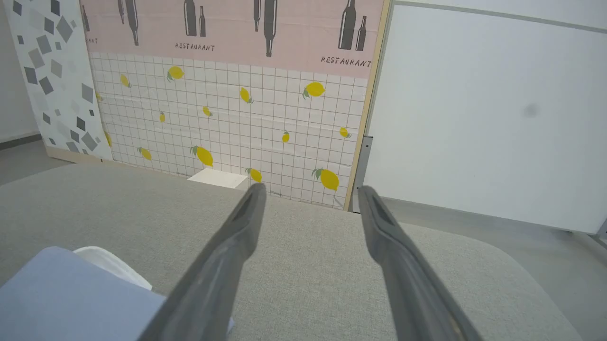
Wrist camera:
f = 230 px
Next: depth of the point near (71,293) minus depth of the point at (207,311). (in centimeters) 17.4
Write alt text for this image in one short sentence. A robot gripper over a grey speckled surface, facing a patterned backdrop and a plain white panel.
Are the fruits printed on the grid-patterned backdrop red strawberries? No, they are yellow lemons.
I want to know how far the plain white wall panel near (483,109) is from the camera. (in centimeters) 92.2
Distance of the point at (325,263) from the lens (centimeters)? 34.4
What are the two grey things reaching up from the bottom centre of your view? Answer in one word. Gripper
